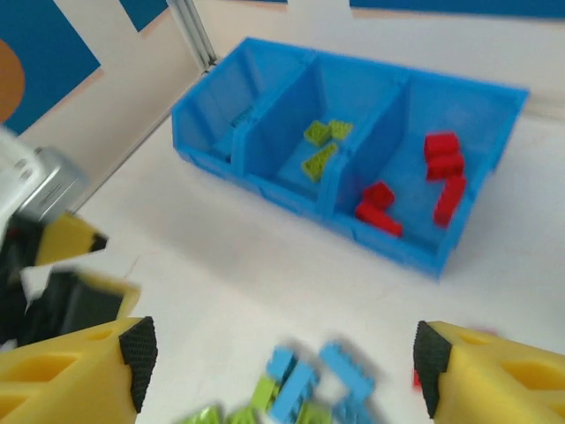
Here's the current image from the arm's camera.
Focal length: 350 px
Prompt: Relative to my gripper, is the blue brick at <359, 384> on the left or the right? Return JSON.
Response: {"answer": "right"}

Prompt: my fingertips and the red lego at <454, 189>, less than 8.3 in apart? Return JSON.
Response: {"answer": false}

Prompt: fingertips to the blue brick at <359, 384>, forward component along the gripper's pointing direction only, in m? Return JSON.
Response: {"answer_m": 0.166}

